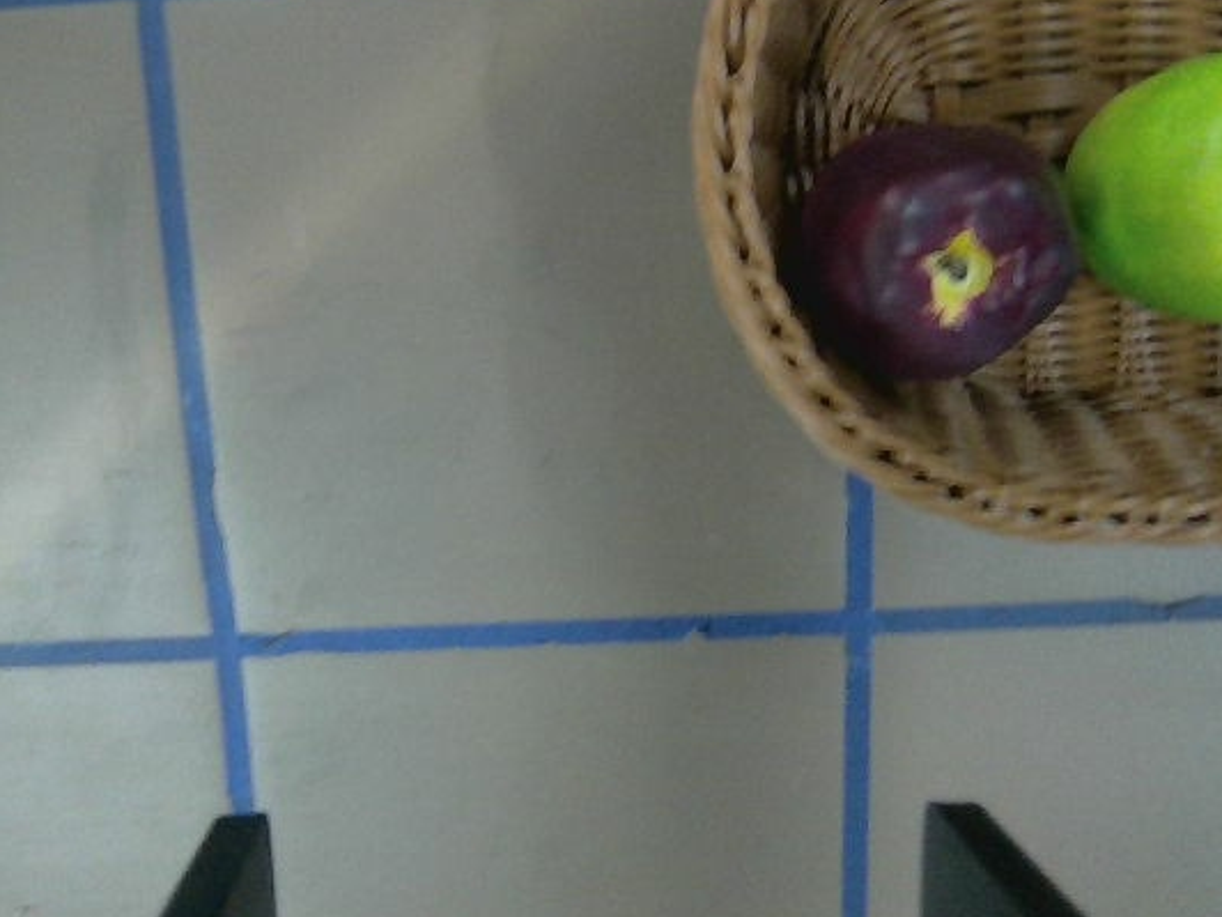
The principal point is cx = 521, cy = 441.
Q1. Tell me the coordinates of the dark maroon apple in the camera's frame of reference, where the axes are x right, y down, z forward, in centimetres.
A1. 11.3, -5.5, 28.9

